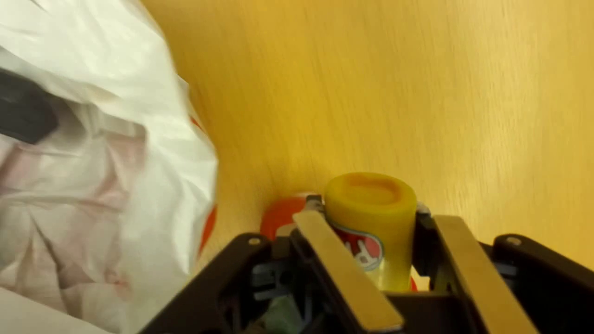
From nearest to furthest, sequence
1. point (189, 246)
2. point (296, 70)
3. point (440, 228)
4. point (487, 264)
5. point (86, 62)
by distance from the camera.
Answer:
point (487, 264) < point (440, 228) < point (86, 62) < point (189, 246) < point (296, 70)

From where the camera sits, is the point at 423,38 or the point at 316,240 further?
the point at 423,38

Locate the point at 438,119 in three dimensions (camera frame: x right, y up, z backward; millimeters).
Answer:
(145, 51, -352)

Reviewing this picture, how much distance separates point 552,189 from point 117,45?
1.471ft

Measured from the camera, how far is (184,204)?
0.221 m

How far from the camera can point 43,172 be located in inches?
12.86

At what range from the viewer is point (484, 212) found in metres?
0.387

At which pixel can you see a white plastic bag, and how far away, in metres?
(163, 125), 0.202 metres

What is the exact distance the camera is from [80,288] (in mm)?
362

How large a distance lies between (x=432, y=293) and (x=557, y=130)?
37.6 centimetres

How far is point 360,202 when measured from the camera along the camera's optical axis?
13.6cm

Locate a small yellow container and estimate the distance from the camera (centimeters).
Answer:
[395,246], 13.4 centimeters

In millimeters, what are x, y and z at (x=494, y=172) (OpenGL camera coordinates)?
(216, -4, -376)

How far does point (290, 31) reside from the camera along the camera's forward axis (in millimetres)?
314

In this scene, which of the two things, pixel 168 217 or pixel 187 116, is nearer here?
pixel 187 116

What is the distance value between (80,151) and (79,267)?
0.126m

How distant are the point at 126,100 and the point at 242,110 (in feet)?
0.448

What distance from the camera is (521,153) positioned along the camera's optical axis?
1.225ft

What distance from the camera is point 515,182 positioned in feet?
1.253
